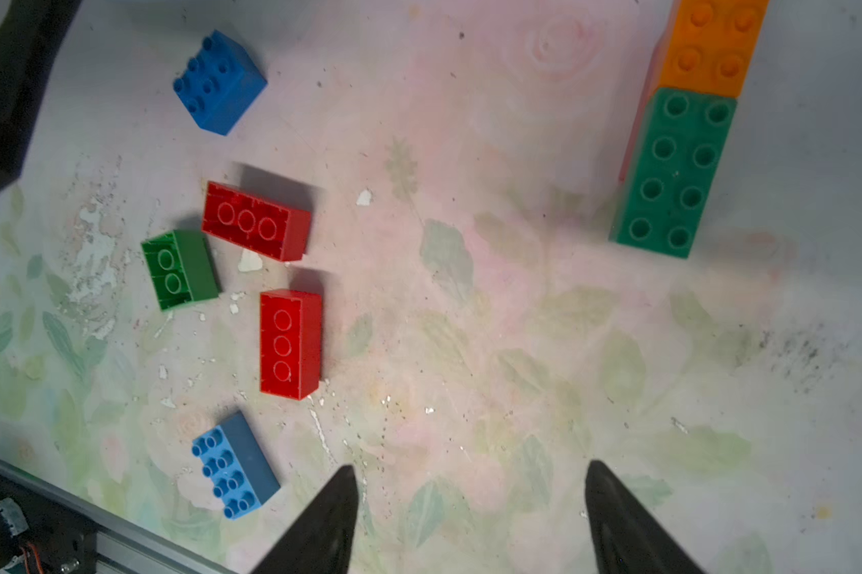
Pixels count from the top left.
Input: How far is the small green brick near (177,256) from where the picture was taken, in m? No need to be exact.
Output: 0.24
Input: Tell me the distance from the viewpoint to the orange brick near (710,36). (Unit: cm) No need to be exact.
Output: 14
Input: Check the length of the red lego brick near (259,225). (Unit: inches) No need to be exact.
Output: 3
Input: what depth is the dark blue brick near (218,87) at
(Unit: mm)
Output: 218
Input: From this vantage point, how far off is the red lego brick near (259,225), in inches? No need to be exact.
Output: 9
